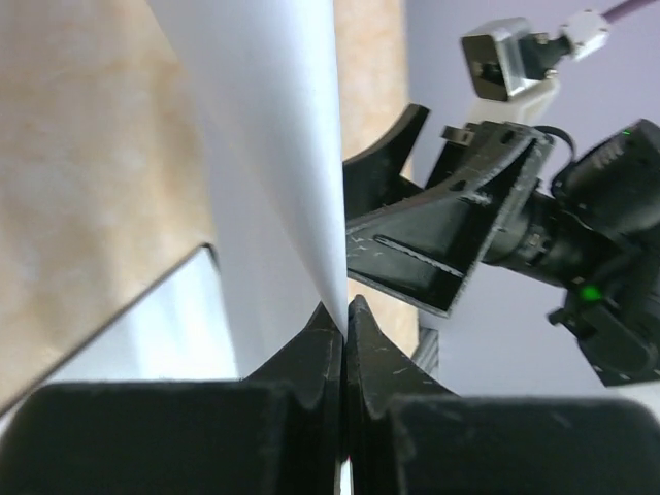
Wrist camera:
Which is more close to camera, the point at (250,426) or the point at (422,243)?
Answer:
the point at (250,426)
how far apart the point at (539,352) and the point at (250,426)
Answer:
818mm
How much distance lies between the point at (453,233) and the point at (53,155), point to point?
Answer:
209mm
Is the point at (145,416) nearer the camera than the point at (428,236), or is it the reverse?
Answer:
the point at (145,416)
What distance is there between the point at (428,236) and the point at (422,243)?
Answer:
5mm
Which one is farther, camera-wise: the point at (453,233) or the point at (539,352)?
Answer:
the point at (539,352)
Is it more than 400mm from the camera to the point at (53,155)?
Answer:
no
